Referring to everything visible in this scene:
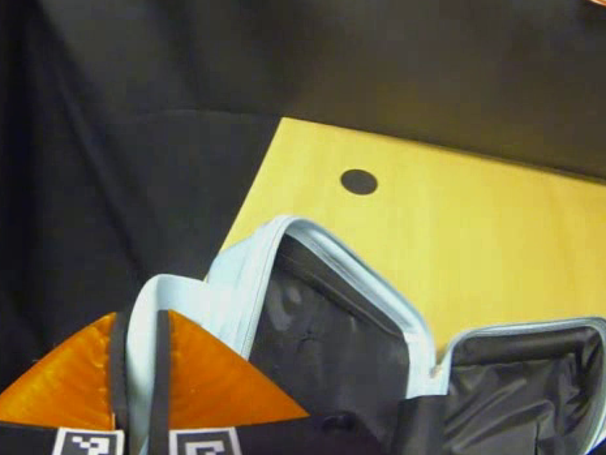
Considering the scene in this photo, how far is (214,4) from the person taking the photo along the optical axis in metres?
0.51

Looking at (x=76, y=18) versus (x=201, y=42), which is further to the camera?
(x=201, y=42)

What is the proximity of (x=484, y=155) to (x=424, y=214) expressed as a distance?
8.41 inches

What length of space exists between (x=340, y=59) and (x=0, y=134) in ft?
1.62

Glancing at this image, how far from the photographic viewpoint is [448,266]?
0.49m

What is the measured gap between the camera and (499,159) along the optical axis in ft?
2.14

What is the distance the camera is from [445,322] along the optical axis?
0.43 m

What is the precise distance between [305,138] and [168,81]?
24.5 cm

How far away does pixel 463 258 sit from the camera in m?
0.50

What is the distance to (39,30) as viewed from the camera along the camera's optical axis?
44.4 centimetres

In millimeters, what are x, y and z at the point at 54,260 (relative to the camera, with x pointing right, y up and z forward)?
(-418, -81, 628)

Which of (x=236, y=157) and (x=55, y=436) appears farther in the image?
(x=236, y=157)

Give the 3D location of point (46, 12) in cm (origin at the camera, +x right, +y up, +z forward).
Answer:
(-35.3, 35.1, 43.8)

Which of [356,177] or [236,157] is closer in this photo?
[356,177]

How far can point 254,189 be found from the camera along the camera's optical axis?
1.789 feet

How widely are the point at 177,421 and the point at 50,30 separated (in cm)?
62.9

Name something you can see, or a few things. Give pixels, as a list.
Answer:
- suitcase lid [323,292]

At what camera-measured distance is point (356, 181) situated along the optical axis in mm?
577
